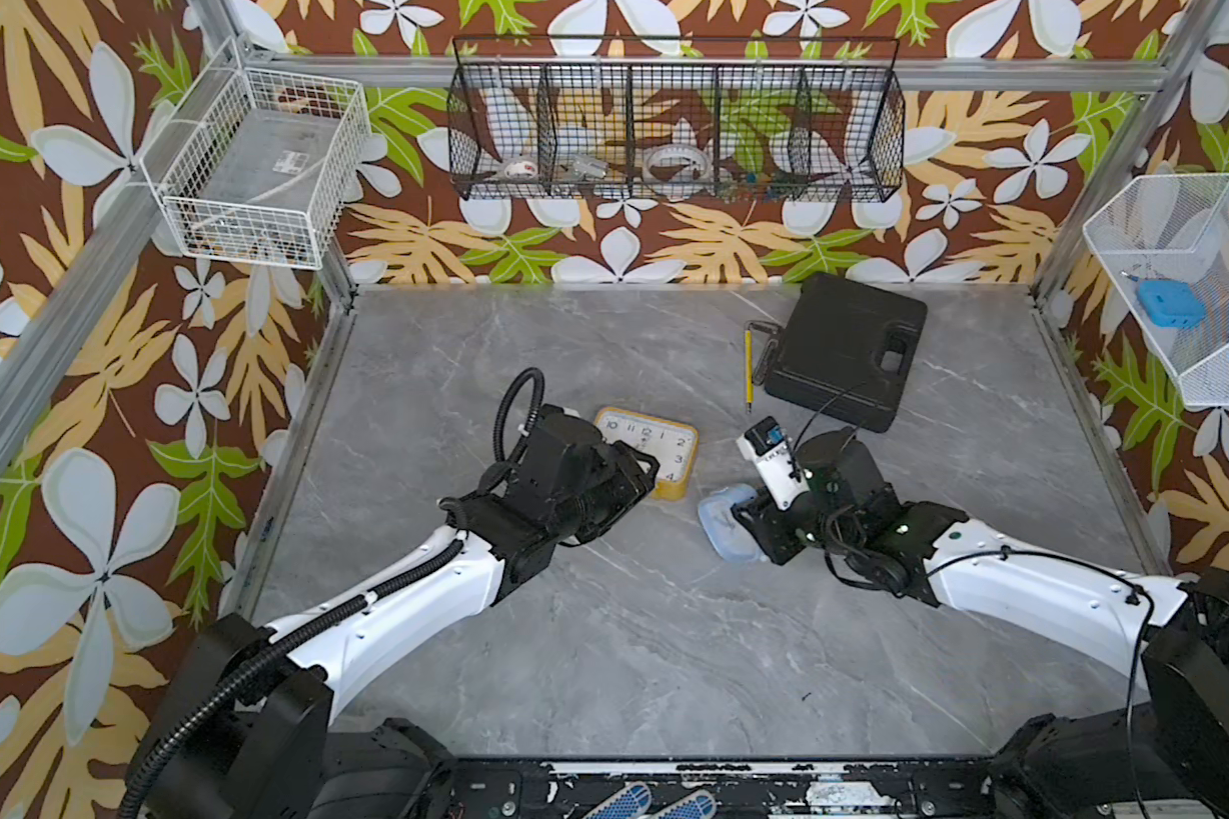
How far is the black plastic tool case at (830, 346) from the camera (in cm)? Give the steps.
Edges: (751, 324), (909, 369)
Real size ≈ 24.9 cm
Size in pixels = √((909 - 751)² + (369 - 324)²) = 164 px
Focal length ≈ 730 px
Depth = focal length × real size / size in pixels = 730 × 24.9 / 164 = 110.8 cm
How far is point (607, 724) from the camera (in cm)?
81.3
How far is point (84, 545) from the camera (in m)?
0.695
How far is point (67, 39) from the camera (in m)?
0.678
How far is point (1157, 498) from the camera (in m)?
0.994
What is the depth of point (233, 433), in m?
0.960
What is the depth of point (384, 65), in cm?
95.1
